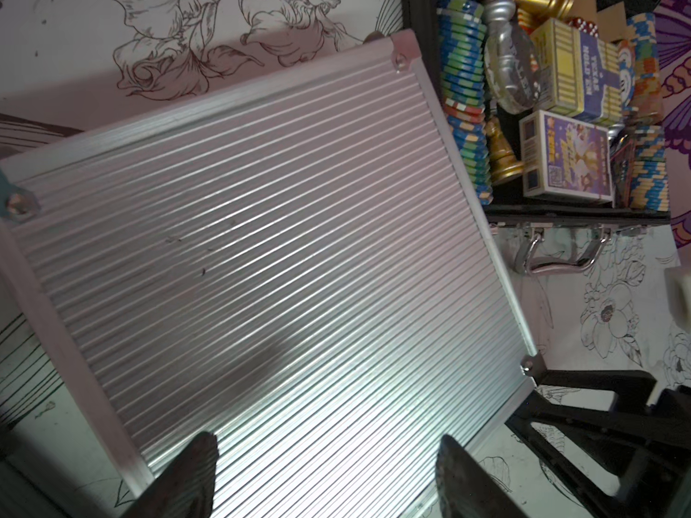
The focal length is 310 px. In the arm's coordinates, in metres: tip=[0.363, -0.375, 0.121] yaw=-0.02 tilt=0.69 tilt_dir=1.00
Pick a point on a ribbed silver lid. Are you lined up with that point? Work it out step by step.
Ribbed silver lid: pixel (258, 272)
Spot straight below the gripper: (288, 409)
Offset right in the picture: about -0.014 m
Offset up in the picture: about 0.056 m
Picture right, in the arm's axes = (cos(yaw), sin(yaw)) = (cos(-0.02), sin(-0.02)) = (1.000, -0.020)
Picture up, in the arm's axes = (-sin(yaw), cos(yaw)) = (0.020, 1.000)
Move = offset right * picture right + offset up * picture up = -0.014 * (1.000, -0.020) + 0.056 * (0.020, 1.000) = (-0.013, 0.056) m
Target = tip + move = (0.363, -0.375) + (-0.013, 0.056) = (0.350, -0.319) m
Length of the move = sqrt((-0.013)^2 + 0.056^2) = 0.057 m
Lined up (within 0.02 m)? 0.057 >= 0.02, so no
